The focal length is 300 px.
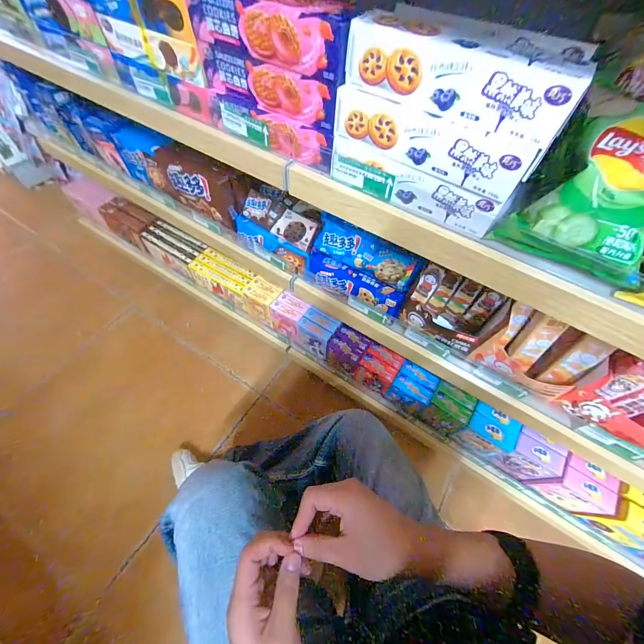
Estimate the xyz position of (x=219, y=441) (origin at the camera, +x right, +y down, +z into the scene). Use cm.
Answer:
(-30.3, 35.3, 88.4)

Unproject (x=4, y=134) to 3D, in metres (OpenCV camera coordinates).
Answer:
(-1.262, -0.743, 1.189)

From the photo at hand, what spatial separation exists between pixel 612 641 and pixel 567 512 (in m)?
0.585

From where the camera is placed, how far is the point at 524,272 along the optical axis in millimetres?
382

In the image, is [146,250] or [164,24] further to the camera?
[146,250]

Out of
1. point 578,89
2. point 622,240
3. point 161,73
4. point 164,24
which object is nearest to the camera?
point 578,89

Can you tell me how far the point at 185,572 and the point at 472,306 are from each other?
612 millimetres

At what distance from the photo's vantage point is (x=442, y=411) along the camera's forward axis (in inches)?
27.41

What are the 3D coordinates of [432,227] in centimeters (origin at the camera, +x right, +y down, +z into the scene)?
(15.1, -13.0, 41.1)

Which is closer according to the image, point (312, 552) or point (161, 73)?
point (312, 552)

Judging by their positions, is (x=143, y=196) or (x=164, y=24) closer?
(x=164, y=24)

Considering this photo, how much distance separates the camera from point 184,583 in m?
0.360

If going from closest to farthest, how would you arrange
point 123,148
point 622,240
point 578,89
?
point 578,89 < point 622,240 < point 123,148

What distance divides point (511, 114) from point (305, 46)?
0.766 ft

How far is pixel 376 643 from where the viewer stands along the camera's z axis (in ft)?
0.902

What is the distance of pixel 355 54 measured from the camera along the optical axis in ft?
1.064

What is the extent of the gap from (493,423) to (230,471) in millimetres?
564

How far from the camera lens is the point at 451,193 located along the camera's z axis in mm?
368

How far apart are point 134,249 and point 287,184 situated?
0.852 m

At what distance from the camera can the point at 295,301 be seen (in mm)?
787

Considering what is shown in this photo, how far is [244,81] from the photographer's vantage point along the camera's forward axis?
0.419m

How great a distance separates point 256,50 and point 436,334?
0.514 m

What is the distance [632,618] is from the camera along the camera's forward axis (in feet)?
0.777
